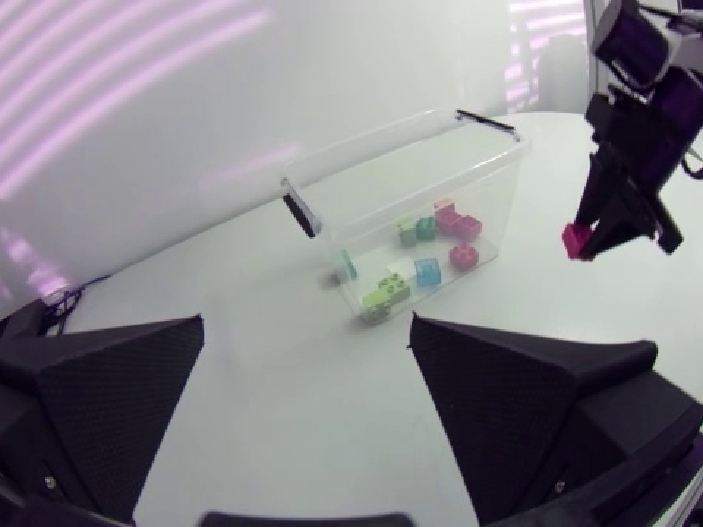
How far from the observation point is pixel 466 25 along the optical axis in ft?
2.24

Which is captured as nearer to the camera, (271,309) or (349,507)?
(349,507)

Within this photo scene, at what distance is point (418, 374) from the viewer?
35.6cm

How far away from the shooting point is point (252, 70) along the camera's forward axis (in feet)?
1.82

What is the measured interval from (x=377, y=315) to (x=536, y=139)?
2.110 feet

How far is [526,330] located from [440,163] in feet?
0.95

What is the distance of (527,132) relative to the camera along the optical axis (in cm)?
73.7

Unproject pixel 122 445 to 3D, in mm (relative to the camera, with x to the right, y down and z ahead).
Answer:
(-48, 42, 52)

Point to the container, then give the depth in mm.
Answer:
(407,139), 462 mm

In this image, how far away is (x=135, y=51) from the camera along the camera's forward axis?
1.395 ft

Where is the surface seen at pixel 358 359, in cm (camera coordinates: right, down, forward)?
(1.0, 11.5, 38.6)

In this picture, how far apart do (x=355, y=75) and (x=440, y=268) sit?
49.2 cm

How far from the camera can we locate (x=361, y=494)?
266 mm

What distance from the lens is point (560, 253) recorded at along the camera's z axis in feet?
1.42

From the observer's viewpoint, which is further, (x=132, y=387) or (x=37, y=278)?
(x=37, y=278)

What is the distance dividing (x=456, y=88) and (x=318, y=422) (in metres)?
0.84

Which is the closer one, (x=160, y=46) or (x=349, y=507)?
(x=349, y=507)

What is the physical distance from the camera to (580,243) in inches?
10.53
